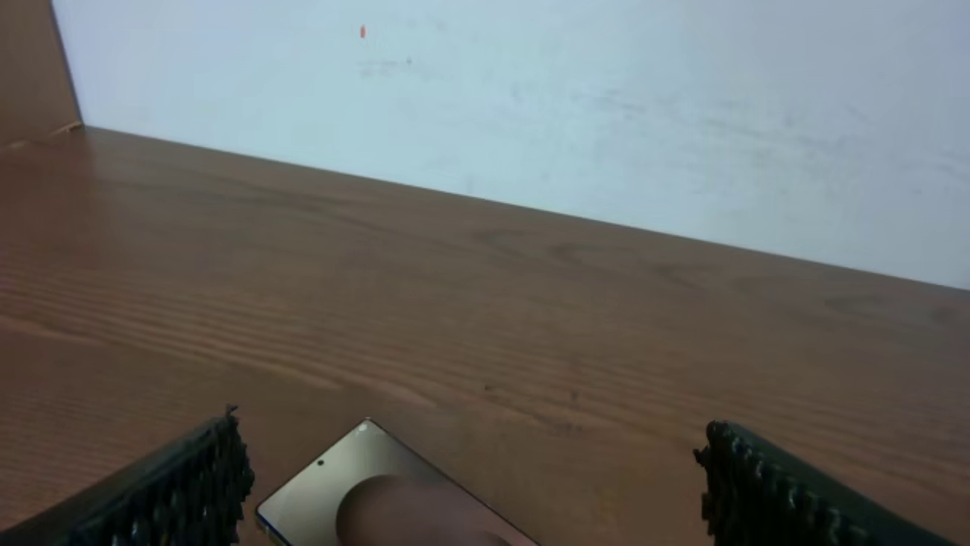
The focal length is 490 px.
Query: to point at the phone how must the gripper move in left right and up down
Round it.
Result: 2 inches left, 6 inches down
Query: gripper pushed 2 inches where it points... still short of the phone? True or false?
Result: true
